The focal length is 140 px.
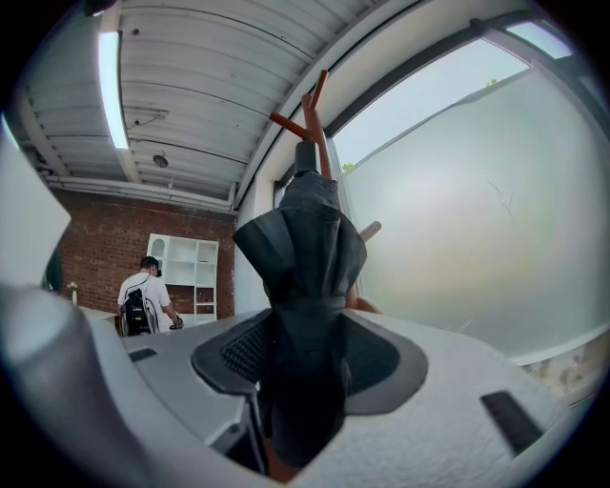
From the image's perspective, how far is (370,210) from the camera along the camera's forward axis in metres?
0.81

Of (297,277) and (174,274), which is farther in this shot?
(174,274)

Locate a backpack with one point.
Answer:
[139, 313]

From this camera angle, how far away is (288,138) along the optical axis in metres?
1.21

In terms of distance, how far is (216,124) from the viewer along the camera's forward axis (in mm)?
1146

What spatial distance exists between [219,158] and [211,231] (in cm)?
116.1

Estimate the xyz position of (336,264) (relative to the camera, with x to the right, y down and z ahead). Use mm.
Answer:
(21, 16, 94)

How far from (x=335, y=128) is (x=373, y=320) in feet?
4.77

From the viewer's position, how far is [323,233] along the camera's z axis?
9.0 centimetres

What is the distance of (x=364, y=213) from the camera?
0.84 m

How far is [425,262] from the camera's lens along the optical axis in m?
0.54

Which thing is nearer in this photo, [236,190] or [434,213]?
[434,213]

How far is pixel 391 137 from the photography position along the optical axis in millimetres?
705

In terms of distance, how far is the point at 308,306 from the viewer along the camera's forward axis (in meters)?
0.09

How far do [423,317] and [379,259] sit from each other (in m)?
0.37

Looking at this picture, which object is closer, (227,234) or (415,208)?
(415,208)

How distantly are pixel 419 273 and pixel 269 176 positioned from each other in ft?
5.89

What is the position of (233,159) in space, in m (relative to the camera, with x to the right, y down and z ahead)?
(-0.976, -1.087, 1.681)
